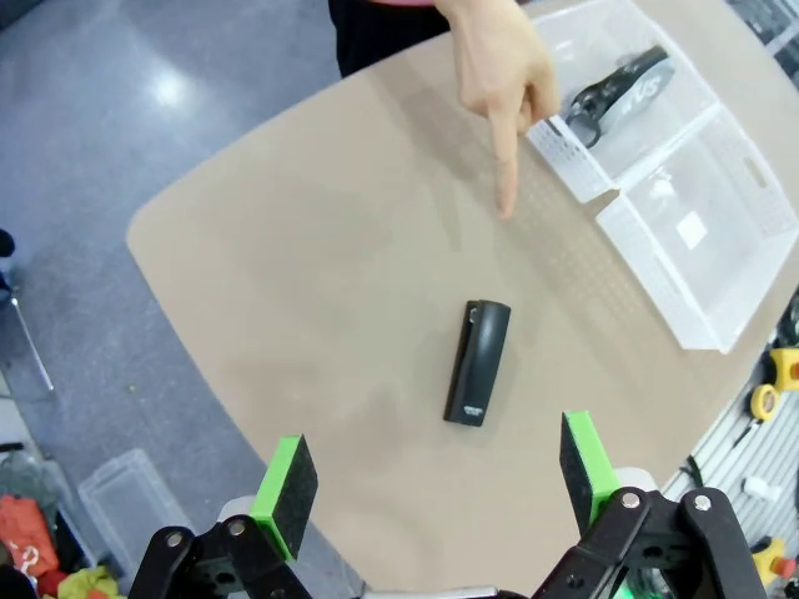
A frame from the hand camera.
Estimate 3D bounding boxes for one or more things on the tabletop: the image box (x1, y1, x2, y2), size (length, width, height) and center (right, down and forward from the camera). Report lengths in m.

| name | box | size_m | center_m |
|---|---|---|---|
| black stapler | [443, 300, 511, 427] | [0.111, 0.035, 0.053] | [0.068, 0.059, 0.407] |

